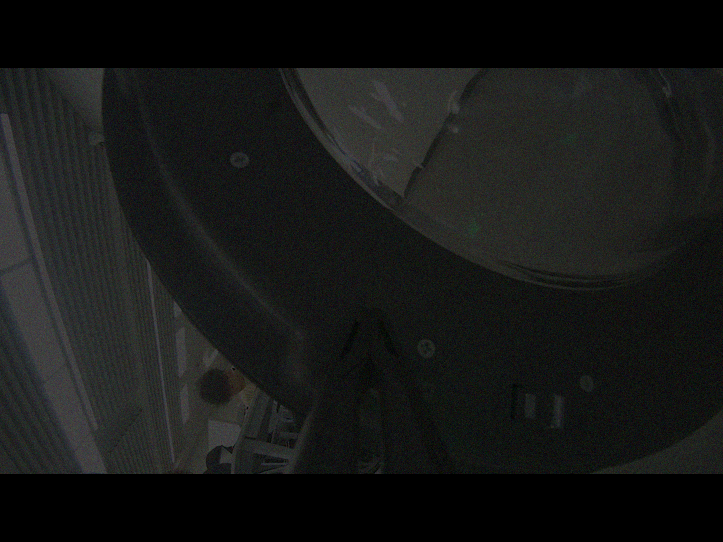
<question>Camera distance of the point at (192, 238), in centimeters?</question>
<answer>approx. 9.5cm</answer>
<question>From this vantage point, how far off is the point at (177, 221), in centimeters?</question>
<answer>approx. 9.5cm</answer>
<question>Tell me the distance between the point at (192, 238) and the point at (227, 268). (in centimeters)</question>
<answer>approx. 1.6cm</answer>
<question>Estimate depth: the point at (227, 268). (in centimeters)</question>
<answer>approx. 9.6cm</answer>
